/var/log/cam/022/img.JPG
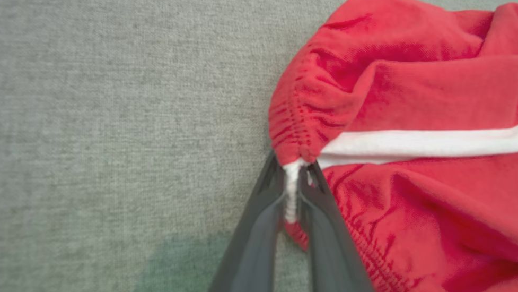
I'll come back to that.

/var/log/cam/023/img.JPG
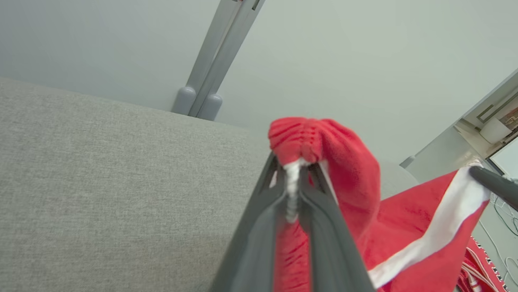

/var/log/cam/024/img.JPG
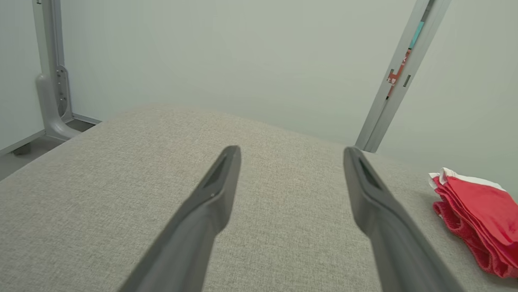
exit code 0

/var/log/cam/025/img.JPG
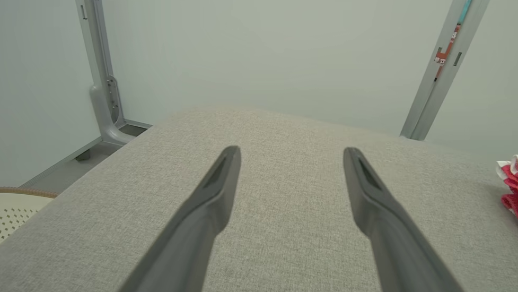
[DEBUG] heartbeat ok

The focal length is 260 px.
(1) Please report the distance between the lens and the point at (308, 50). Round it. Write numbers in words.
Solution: twenty-eight inches
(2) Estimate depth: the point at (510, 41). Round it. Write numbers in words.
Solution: twenty-two inches
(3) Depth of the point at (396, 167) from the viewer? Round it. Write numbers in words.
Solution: fourteen inches
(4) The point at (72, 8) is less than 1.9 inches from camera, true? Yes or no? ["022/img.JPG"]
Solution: no
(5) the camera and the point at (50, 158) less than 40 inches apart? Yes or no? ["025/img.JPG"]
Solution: yes
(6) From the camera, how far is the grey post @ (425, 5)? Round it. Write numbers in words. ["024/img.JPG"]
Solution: twenty-four inches
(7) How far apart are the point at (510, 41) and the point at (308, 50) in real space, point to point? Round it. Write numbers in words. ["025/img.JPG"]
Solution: twenty inches
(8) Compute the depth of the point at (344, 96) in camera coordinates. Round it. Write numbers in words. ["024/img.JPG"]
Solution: twenty-nine inches
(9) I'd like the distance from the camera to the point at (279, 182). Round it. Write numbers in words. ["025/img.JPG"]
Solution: twelve inches
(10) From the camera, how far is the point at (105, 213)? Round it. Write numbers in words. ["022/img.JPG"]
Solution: three inches
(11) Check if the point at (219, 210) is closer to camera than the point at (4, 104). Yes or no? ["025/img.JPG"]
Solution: yes
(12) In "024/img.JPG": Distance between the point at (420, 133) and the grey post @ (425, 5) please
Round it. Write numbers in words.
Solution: fourteen inches
